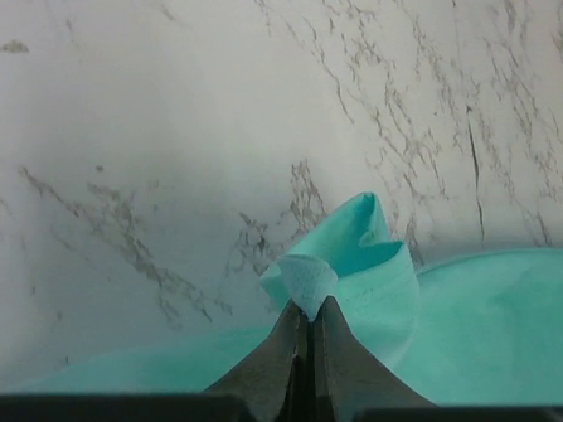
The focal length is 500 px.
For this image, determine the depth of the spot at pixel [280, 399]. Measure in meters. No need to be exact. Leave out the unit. 0.07
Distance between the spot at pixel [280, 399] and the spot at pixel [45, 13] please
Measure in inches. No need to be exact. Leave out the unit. 9
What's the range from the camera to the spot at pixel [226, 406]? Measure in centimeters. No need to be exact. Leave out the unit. 3
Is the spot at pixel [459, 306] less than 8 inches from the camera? No
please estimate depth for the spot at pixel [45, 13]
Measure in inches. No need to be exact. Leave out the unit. 9
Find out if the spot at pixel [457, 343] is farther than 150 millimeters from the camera Yes
